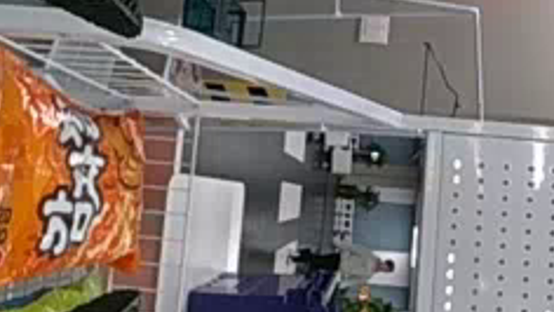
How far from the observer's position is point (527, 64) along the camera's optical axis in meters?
2.06

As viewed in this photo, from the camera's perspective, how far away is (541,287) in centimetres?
47.6

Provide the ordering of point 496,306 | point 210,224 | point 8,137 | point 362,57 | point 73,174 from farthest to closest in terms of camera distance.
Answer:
point 362,57 → point 210,224 → point 496,306 → point 73,174 → point 8,137

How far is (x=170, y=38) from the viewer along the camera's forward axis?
0.32m

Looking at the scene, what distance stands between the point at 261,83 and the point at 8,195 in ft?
0.61

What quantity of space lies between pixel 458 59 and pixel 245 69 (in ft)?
6.17

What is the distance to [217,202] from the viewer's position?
4.561 feet

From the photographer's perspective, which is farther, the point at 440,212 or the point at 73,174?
the point at 440,212

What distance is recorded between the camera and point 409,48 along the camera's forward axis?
207.9 cm

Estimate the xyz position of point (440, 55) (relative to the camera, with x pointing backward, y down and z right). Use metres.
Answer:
(-2.052, -0.421, 0.679)

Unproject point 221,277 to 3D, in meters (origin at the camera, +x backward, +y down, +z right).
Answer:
(-1.435, 0.339, -0.148)

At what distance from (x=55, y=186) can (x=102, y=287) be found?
0.20 m

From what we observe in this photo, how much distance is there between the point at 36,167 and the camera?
1.248 ft

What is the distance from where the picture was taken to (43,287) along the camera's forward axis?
46.6 cm

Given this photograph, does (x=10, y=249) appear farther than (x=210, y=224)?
No

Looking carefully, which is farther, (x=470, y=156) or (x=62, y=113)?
(x=470, y=156)

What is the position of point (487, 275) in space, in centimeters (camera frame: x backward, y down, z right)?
(-48.7, 12.1, 21.1)

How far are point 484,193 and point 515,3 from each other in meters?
1.94

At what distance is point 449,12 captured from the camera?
6.799 ft

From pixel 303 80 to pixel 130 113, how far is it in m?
0.23

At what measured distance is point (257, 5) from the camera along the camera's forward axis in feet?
7.28

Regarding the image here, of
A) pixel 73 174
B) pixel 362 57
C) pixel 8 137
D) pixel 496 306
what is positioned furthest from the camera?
pixel 362 57

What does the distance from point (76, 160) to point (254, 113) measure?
19.7 centimetres
